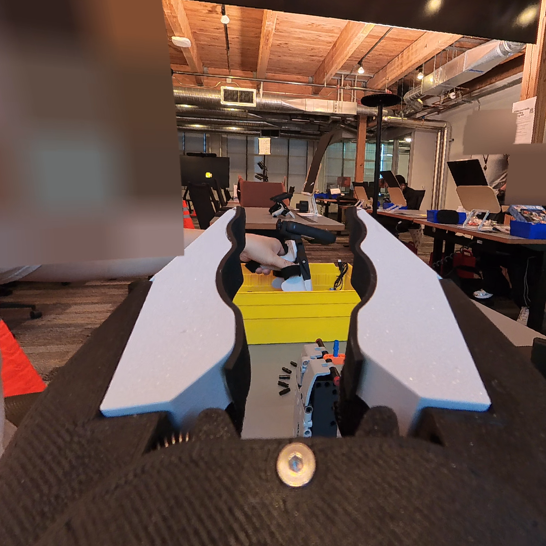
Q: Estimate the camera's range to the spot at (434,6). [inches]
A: About 95.6 inches.
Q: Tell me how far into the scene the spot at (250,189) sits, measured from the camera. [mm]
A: About 2930 millimetres.
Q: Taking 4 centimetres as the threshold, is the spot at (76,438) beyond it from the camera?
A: Yes.
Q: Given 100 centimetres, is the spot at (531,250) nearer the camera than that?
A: No.
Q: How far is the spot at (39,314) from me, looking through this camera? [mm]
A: About 2538 millimetres.
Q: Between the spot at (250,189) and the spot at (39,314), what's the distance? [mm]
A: About 1829 millimetres.
